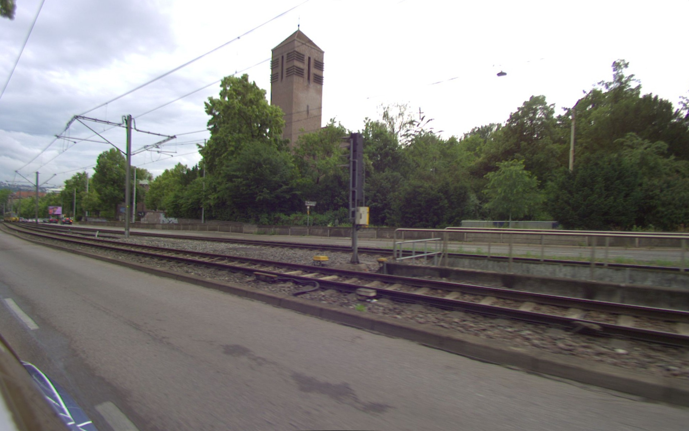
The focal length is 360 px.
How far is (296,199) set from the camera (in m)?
37.6

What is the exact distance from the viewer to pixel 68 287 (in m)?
8.40

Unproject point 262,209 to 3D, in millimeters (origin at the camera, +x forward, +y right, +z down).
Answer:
(36248, -7723, -492)

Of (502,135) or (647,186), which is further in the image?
(502,135)

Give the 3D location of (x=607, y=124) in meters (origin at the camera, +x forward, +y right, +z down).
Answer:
(32.53, 24.37, -7.93)

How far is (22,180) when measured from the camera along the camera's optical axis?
155 ft

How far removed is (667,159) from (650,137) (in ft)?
16.8

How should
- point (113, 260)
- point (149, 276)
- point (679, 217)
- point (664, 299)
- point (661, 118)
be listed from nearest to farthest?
point (664, 299) → point (149, 276) → point (113, 260) → point (679, 217) → point (661, 118)

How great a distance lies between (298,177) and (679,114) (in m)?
33.1

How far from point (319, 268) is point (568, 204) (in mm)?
19814

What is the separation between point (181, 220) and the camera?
49755 millimetres

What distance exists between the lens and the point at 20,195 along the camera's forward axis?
7881cm

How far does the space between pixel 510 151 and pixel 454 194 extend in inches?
852

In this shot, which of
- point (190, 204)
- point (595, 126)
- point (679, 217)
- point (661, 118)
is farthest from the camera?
point (190, 204)

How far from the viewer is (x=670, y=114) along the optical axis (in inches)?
1119

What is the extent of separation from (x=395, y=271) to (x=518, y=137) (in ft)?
130

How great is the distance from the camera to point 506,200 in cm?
2620

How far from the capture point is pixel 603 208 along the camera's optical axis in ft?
70.3

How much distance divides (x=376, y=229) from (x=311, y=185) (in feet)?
29.5

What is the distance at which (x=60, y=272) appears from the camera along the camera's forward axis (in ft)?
35.7

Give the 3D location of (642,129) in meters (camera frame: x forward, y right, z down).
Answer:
(29.64, 25.11, -6.79)

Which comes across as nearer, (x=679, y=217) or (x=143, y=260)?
(x=143, y=260)

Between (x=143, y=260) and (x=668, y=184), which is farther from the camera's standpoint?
(x=668, y=184)
